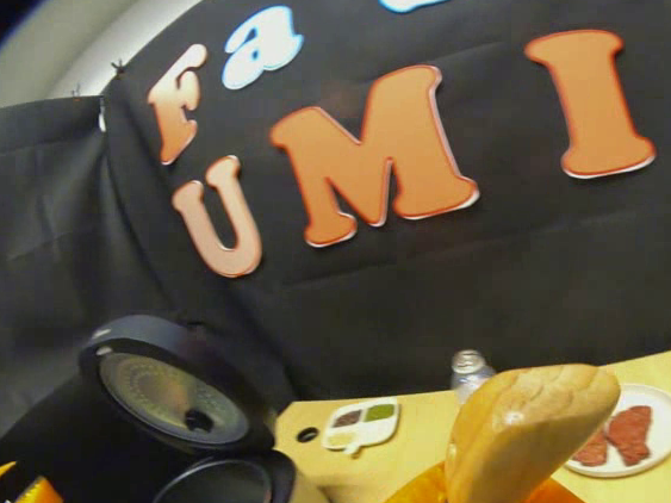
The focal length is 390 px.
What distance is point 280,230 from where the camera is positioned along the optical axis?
81.9 cm

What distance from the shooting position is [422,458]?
0.51 meters

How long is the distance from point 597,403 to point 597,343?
645 mm

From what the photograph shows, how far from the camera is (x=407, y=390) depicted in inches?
30.46

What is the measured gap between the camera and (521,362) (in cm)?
62.7

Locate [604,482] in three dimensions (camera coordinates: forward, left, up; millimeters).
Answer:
(289, -291, -317)

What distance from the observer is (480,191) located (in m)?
0.59

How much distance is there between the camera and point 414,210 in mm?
662

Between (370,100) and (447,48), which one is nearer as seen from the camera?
(447,48)

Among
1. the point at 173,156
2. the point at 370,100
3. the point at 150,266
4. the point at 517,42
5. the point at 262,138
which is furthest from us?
the point at 150,266

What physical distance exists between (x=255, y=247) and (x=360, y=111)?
0.40 meters

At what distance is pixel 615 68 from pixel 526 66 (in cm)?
15.0

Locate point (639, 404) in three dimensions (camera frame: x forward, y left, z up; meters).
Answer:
(0.371, -0.413, -0.250)

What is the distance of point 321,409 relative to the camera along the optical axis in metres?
0.82

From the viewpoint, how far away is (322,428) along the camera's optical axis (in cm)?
73.2

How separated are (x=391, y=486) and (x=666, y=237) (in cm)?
64.0

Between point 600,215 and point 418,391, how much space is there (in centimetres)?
55.1

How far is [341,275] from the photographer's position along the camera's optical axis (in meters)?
0.77

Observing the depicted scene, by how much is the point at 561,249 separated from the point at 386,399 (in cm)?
47.8

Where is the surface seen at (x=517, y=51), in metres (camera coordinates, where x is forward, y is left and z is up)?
(0.505, -0.260, 0.390)

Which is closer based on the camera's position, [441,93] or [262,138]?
[441,93]

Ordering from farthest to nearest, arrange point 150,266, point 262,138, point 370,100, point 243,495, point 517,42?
point 150,266
point 262,138
point 370,100
point 517,42
point 243,495
